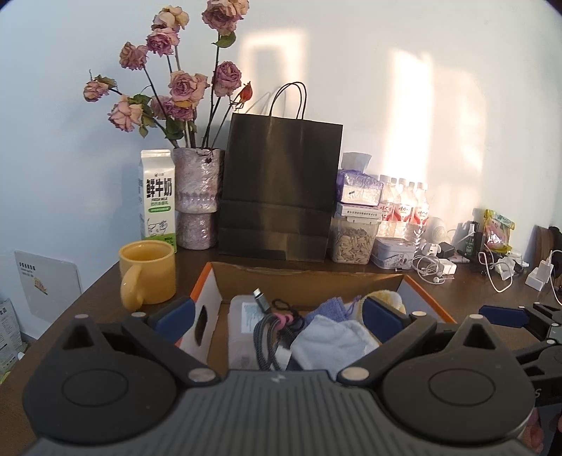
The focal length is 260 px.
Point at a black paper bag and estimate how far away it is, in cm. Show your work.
Location: (281, 189)
Edges: (224, 165), (336, 176)
Apparent size = √((336 - 224)² + (176 - 165)²) = 113 px
Physical size ≈ 25.3 cm
Distance = focal length × physical size / apparent size = 260 × 25.3 / 113 = 58.2 cm
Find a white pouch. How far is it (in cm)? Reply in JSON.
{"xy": [330, 338], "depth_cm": 26.8}
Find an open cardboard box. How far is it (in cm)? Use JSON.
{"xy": [298, 279], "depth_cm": 40.2}
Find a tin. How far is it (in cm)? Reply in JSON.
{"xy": [393, 253], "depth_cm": 61.6}
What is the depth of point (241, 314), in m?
0.28
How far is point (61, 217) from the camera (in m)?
0.68
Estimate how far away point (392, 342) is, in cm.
7.4
